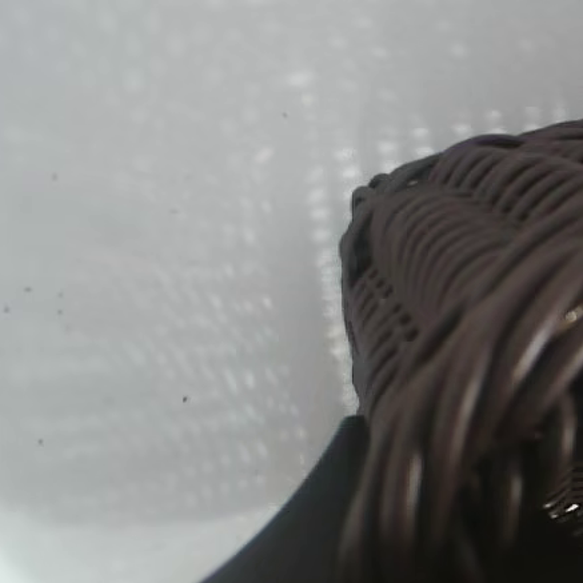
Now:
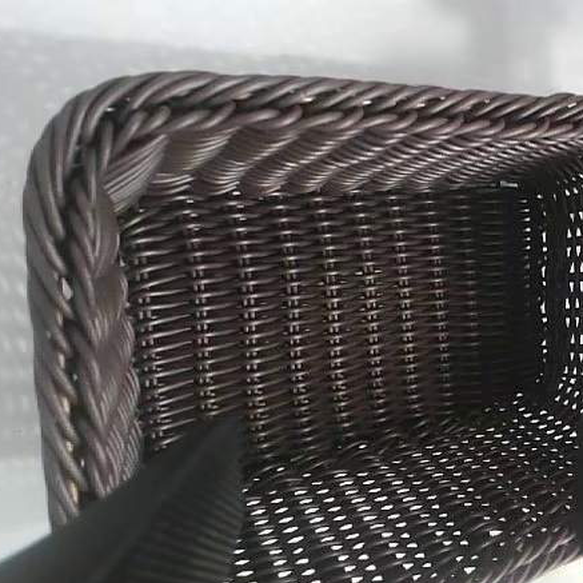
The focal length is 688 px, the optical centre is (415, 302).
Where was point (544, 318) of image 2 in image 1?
out of view
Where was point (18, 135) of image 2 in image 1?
[230, 83]
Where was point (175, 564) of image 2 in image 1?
on the gripper
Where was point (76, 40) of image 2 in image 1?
out of view
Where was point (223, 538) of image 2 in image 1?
on the gripper
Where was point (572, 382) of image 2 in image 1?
out of view
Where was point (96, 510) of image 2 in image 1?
on the gripper
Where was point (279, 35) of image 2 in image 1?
out of view
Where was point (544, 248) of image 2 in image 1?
out of view
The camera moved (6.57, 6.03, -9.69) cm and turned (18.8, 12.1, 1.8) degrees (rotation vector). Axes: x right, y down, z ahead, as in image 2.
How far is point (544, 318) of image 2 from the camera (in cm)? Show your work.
Match in image 1: out of view, so can't triangulate
Depth ≈ 37.4 cm
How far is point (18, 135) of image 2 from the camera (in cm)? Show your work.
Match in image 1: (230, 83)
Lens distortion: small
With the camera's turn undone = (230, 83) rotated by (-18.8, -12.1, -1.8) degrees = (71, 317)
Parallax in y = 317 - 135 = 182 px
Pixels from centre = 317 - 302 = 15 px
Depth = (focal length · move down - pixels from centre · move ahead) / parallax = (688 · 6.03 - 15 · (-9.69)) / 182 = (4148.64 - (-145.35)) / 182 = 4293.99 / 182 = 23.6 cm
